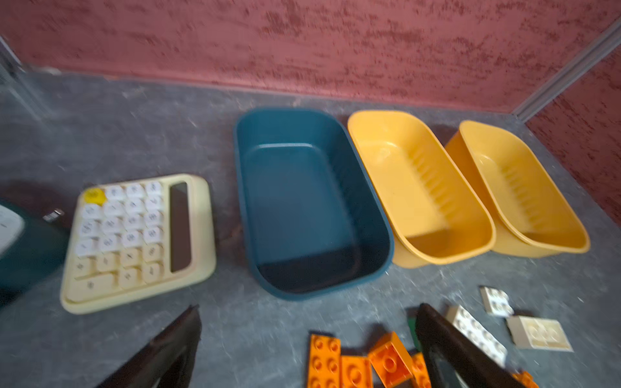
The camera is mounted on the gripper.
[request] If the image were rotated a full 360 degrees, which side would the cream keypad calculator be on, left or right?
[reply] Left
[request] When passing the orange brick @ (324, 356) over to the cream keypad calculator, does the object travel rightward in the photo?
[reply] No
